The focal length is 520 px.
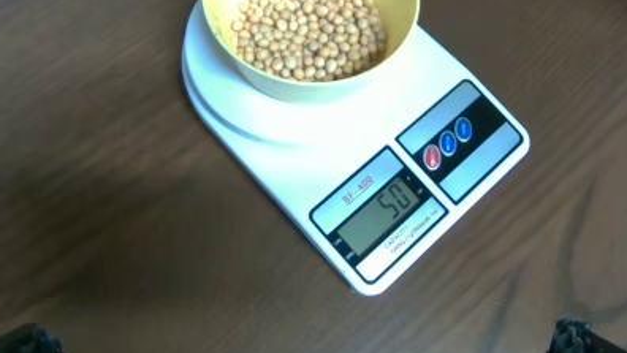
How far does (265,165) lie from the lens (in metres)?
0.306

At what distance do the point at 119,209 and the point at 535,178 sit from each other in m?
0.266

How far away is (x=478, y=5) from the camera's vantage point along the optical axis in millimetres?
383

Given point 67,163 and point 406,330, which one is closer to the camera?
point 406,330

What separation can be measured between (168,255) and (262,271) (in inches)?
2.24

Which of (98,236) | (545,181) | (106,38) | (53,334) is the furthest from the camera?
(106,38)

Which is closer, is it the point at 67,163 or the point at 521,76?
the point at 67,163

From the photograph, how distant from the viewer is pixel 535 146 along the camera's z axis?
0.344 metres

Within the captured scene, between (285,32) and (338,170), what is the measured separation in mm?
88

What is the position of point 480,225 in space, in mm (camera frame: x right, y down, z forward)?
(104, 31, 322)

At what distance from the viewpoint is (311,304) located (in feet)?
0.985

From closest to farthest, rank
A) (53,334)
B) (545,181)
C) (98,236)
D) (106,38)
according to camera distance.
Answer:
(53,334) → (98,236) → (545,181) → (106,38)

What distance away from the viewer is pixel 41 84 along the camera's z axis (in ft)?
1.130

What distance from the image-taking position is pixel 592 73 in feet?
1.202

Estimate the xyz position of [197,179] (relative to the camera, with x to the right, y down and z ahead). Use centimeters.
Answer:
(-7.4, 0.2, 32.5)

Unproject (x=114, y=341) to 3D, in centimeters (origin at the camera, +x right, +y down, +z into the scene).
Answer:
(-11.2, 9.3, 28.8)

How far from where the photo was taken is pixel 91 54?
35.4cm

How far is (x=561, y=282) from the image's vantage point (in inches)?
12.27

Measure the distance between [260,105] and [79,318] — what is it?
6.32 inches

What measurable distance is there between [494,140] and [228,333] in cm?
20.0

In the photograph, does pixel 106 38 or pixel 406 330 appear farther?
pixel 106 38

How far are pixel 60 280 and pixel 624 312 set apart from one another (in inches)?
13.19

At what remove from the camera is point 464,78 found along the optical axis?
0.335 m
